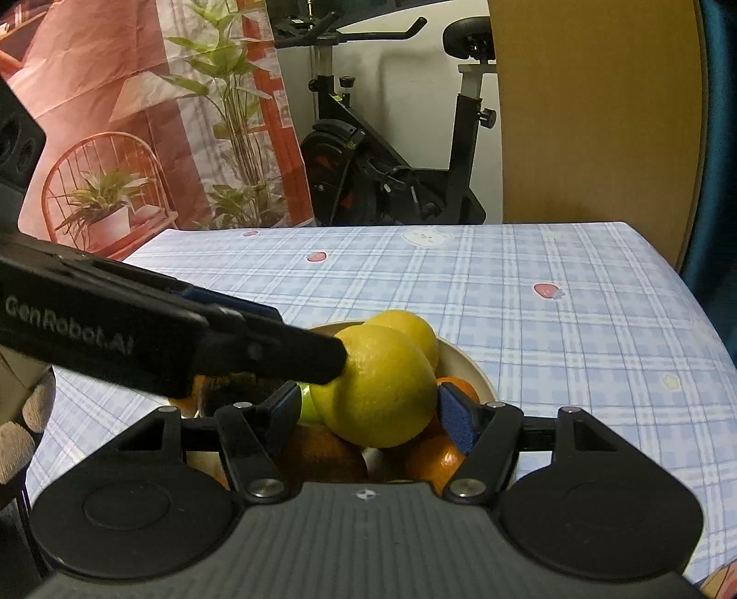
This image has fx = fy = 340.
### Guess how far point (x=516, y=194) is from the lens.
500mm

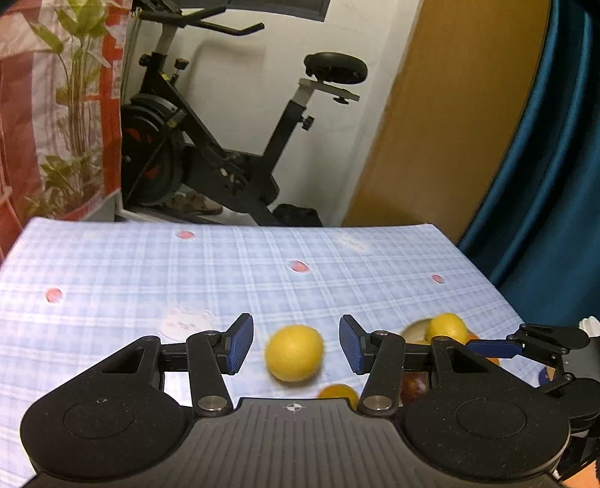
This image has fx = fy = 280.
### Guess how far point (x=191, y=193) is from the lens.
1172mm

